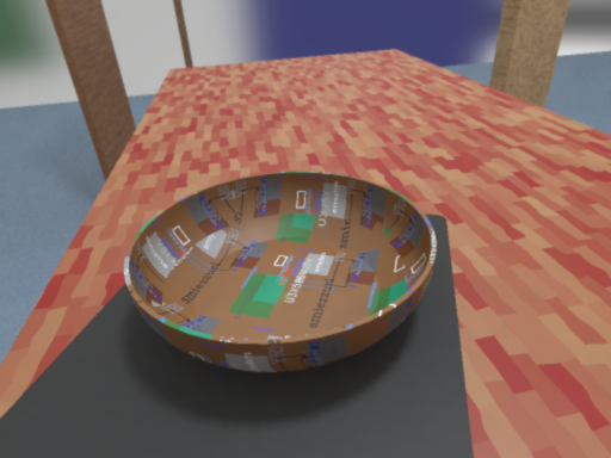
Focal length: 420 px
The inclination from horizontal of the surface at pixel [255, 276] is 0 deg.
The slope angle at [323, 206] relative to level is 54 deg.
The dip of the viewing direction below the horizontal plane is 31 deg.
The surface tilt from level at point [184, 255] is 44 deg.
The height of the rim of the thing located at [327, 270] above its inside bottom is 0.05m.
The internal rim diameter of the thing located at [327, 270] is 0.20m.
